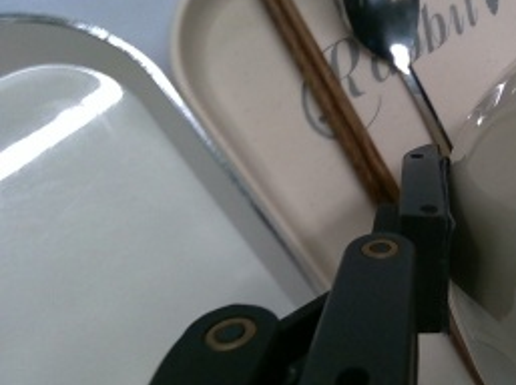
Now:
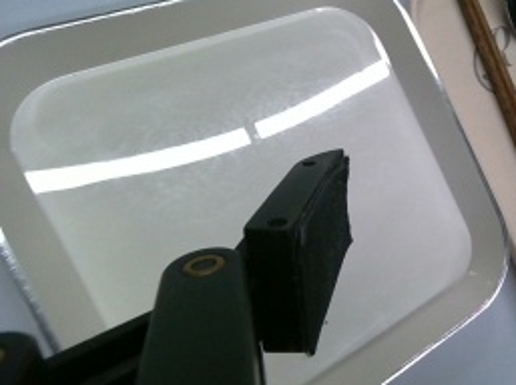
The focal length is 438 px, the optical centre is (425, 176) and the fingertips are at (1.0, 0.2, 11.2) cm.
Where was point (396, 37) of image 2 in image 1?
[151, 93]
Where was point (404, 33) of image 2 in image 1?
[155, 87]
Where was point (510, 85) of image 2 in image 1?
[359, 127]
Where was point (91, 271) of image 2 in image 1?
out of view
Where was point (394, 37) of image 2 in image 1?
[149, 93]
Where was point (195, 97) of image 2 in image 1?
out of view
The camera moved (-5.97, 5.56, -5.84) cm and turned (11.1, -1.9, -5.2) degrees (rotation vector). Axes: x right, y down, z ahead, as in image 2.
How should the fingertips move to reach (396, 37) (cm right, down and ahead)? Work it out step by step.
In image 1: (151, 93)
Lens distortion: small
Corrected for the turn = (151, 93) rotated by (-11.1, 1.9, 5.2) degrees = (181, 157)
Disparity in x = 181 - 396 = -215 px
Pixels from centre = 181 - 425 = -244 px
Depth = (focal length * move right - pixels from centre * move ahead) / disparity = (438 * (-5.97) - (-244) * (-5.84)) / (-215) = (-2614.86 - 1424.96) / (-215) = -4039.82 / (-215) = 18.8 cm
Right of the camera = (x - centre x) * depth / focal length = (396 - 425) * 18.8 / 438 = -1.2 cm
Down from the camera = (y - centre y) * depth / focal length = (37 - 176) * 18.8 / 438 = -6.0 cm
From the fingertips = (right, down, depth) - fingertips = (-1.2, -6.0, 18.8) - (1.0, 0.2, 11.2) = (-2.2, -6.2, 7.6) cm
Between the fingers? no
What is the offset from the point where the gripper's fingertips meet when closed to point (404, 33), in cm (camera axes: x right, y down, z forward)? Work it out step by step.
In image 1: (155, 87)
Lens distortion: small
Corrected for the turn = (155, 87) rotated by (-11.1, 1.9, 5.2) degrees = (186, 152)
Disparity in x = 186 - 404 = -218 px
Pixels from centre = 186 - 425 = -239 px
Depth = (focal length * move right - pixels from centre * move ahead) / disparity = (438 * (-5.97) - (-239) * (-5.84)) / (-218) = (-2614.86 - 1395.76) / (-218) = -4010.62 / (-218) = 18.4 cm
Right of the camera = (x - centre x) * depth / focal length = (404 - 425) * 18.4 / 438 = -0.9 cm
Down from the camera = (y - centre y) * depth / focal length = (33 - 176) * 18.4 / 438 = -6.0 cm
From the fingertips = (right, down, depth) - fingertips = (-0.9, -6.0, 18.4) - (1.0, 0.2, 11.2) = (-1.9, -6.2, 7.2) cm
Between the fingers? no
